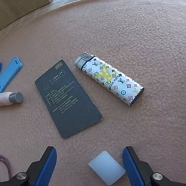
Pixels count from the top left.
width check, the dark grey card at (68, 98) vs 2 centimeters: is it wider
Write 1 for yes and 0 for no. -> 1
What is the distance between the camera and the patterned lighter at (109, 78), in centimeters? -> 13.2 centimeters
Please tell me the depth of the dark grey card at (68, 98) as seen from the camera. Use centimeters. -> 15.4 centimeters
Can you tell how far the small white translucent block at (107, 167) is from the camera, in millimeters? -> 115 millimeters
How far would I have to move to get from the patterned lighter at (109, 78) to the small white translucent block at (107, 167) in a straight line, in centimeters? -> 8.5 centimeters
